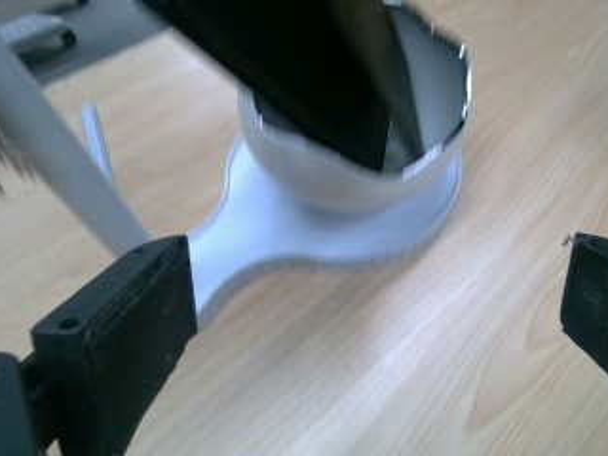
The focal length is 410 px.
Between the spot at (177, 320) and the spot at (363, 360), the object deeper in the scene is the spot at (363, 360).
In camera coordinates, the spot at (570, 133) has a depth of 30.5 cm.
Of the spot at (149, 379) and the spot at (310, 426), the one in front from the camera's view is the spot at (149, 379).
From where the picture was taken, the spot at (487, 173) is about 29.1 cm away.
